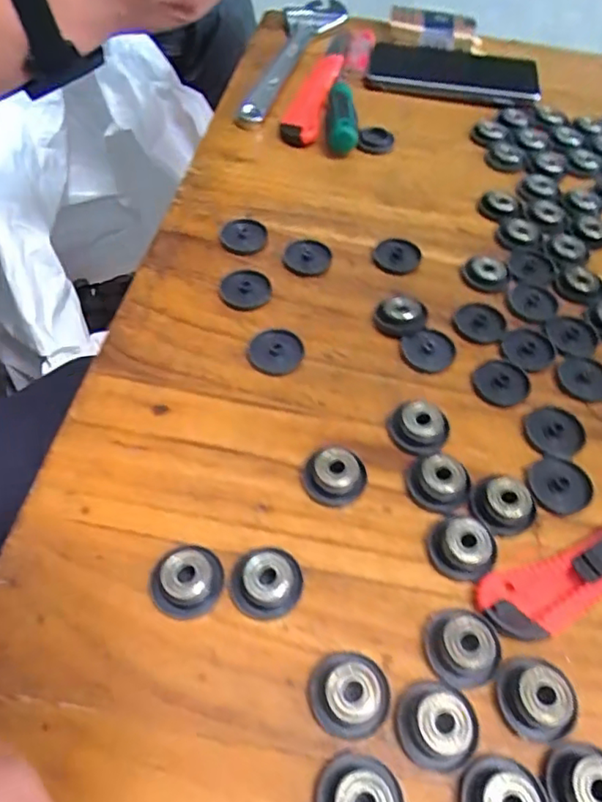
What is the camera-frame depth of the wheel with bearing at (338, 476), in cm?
29.8
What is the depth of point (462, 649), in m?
0.249
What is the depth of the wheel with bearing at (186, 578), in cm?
26.3
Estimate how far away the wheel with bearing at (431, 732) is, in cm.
23.7
